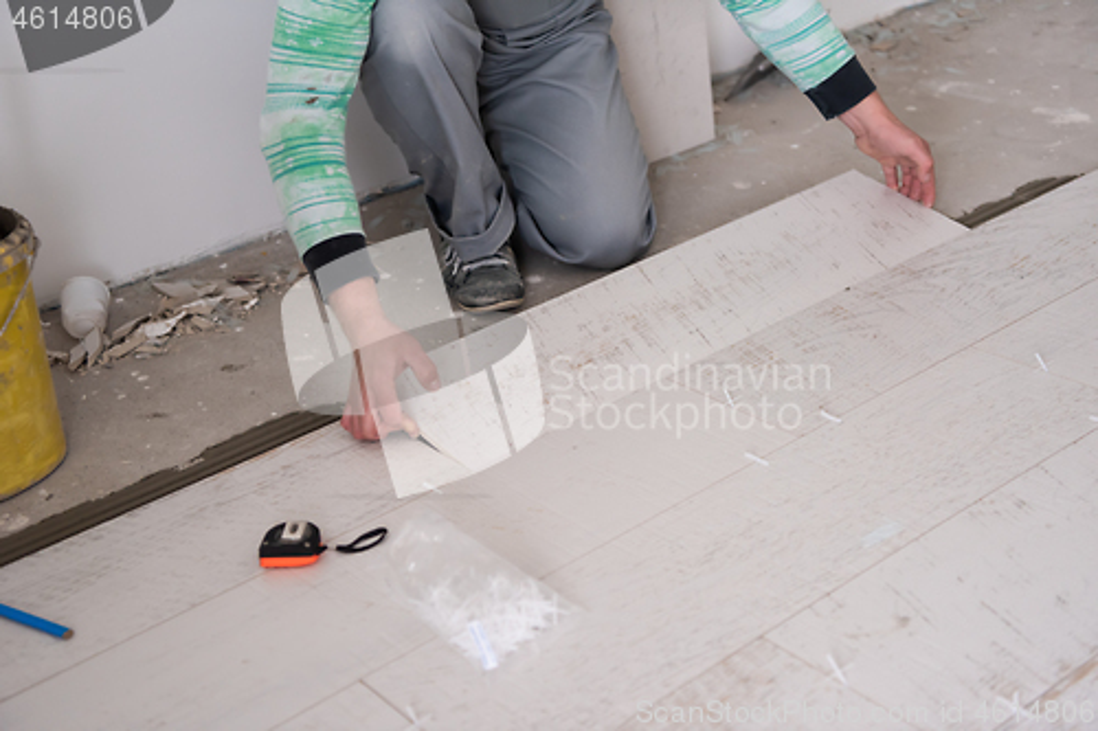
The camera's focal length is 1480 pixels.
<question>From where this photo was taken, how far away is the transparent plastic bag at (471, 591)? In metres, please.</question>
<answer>1.89 m</answer>
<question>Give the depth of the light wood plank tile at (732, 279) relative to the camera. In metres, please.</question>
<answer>2.45 m</answer>
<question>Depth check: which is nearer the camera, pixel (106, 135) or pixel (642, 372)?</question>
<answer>pixel (642, 372)</answer>
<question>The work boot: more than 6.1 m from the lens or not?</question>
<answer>no</answer>
